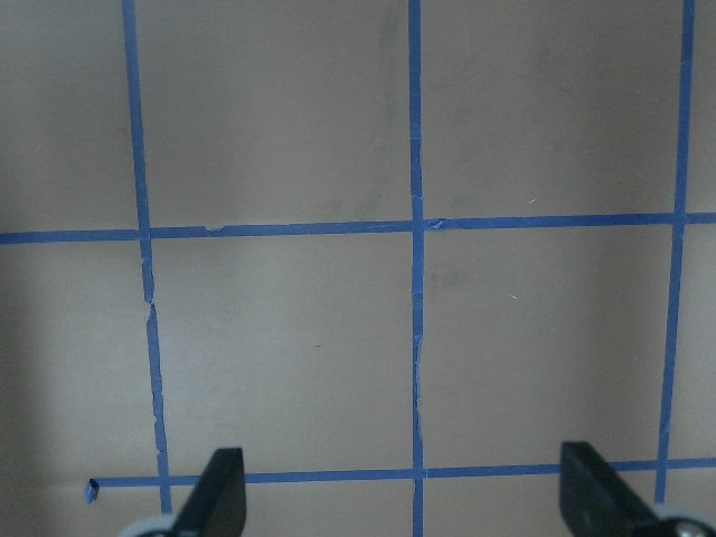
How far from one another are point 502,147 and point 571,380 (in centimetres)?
22.6

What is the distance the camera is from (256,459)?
19.35 inches

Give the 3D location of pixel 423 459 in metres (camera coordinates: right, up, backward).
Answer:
(0.061, -0.180, -0.495)

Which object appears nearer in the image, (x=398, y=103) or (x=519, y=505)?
(x=398, y=103)

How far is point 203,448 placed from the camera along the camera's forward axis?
0.489 metres

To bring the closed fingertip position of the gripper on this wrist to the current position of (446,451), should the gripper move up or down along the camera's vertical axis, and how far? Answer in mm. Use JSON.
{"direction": "down", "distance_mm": 115}

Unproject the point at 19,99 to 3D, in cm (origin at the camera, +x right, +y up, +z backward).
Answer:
(-29.2, 14.7, -44.4)

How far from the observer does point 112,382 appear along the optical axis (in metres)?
0.479

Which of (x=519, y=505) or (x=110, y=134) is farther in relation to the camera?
(x=519, y=505)

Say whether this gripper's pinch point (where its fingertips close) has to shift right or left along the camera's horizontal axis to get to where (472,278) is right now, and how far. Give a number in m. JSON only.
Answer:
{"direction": "right", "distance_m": 0.090}

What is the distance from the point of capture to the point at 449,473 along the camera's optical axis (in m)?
0.497

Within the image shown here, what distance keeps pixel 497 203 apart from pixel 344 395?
0.737 ft

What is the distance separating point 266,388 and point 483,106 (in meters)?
0.319

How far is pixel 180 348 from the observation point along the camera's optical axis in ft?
1.559

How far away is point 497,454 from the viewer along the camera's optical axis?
1.624 feet

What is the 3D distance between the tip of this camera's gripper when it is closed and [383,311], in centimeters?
31.4

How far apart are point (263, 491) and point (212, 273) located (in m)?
0.215

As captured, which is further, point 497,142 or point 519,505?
point 519,505

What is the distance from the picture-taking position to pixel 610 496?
0.380 ft

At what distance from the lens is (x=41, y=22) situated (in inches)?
17.13

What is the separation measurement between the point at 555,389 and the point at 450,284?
143 millimetres

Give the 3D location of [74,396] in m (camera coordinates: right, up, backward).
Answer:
(-0.264, -0.117, -0.480)

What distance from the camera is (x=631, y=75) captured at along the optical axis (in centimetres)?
44.8

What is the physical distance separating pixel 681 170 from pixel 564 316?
0.164 metres

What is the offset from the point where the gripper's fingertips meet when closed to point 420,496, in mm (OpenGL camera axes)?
(46, -160, -340)
